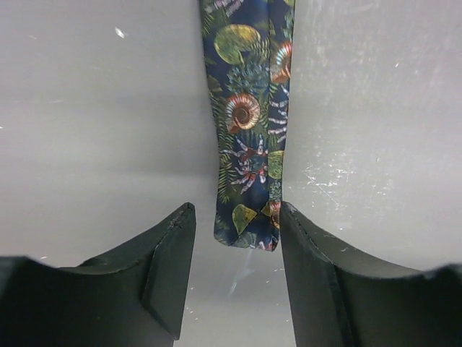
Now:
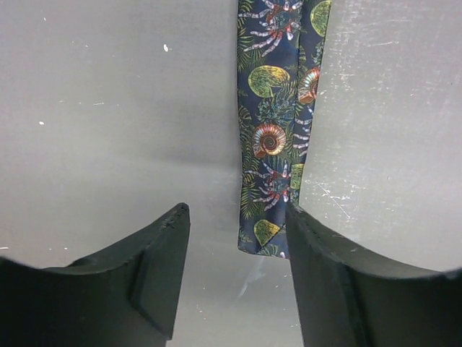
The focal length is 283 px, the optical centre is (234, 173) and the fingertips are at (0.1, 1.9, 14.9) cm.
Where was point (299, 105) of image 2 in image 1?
[273, 86]
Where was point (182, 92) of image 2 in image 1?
[146, 79]
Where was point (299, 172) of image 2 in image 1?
[279, 160]
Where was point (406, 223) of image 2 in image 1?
[399, 207]
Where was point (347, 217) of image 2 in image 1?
[336, 204]
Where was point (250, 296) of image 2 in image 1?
[241, 293]
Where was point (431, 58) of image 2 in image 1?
[416, 22]
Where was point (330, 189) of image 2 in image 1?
[315, 176]
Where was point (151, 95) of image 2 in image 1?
[114, 88]
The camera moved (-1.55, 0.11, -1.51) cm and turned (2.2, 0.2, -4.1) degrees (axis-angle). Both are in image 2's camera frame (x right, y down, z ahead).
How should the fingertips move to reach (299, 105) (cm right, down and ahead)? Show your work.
Match in image 1: (273, 86)
Lens distortion: small
With the camera's turn undone = (273, 86) rotated by (-2.2, -0.2, 4.1) degrees = (277, 101)
Parallax in x = 277 − 299 = -22 px
Pixels from centre = 277 − 234 = 43 px
Depth = (focal length × move right − pixels from centre × move ahead) ÷ parallax = (283 × (-1.55) − 43 × (-1.51)) ÷ (-22) = (-438.65 − (-64.93)) ÷ (-22) = -373.72 ÷ (-22) = 17.0 cm
Right of the camera = (x − centre x) × depth ÷ focal length = (299 − 234) × 17.0 ÷ 283 = 3.9 cm
Down from the camera = (y − centre y) × depth ÷ focal length = (105 − 173) × 17.0 ÷ 283 = -4.1 cm
Offset = (right, down, depth) − fingertips = (3.9, -4.1, 17.0) − (0.1, 1.9, 14.9) = (3.8, -6.0, 2.1) cm
If I closed now, would that point be between the fingertips? no
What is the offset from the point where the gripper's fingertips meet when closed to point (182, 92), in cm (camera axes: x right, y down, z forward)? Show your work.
Match in image 1: (146, 79)
Lens distortion: small
With the camera's turn undone = (146, 79) rotated by (-2.2, -0.2, 4.1) degrees = (152, 85)
Parallax in x = 152 − 182 = -30 px
Pixels from centre = 152 − 234 = -82 px
Depth = (focal length × move right − pixels from centre × move ahead) ÷ parallax = (283 × (-1.55) − (-82) × (-1.51)) ÷ (-30) = (-438.65 − 123.82) ÷ (-30) = -562.47 ÷ (-30) = 18.7 cm
Right of the camera = (x − centre x) × depth ÷ focal length = (182 − 234) × 18.7 ÷ 283 = -3.4 cm
Down from the camera = (y − centre y) × depth ÷ focal length = (92 − 173) × 18.7 ÷ 283 = -5.4 cm
Offset = (right, down, depth) − fingertips = (-3.4, -5.4, 18.7) − (0.1, 1.9, 14.9) = (-3.5, -7.3, 3.8) cm
If I closed now, would that point be between the fingertips? no
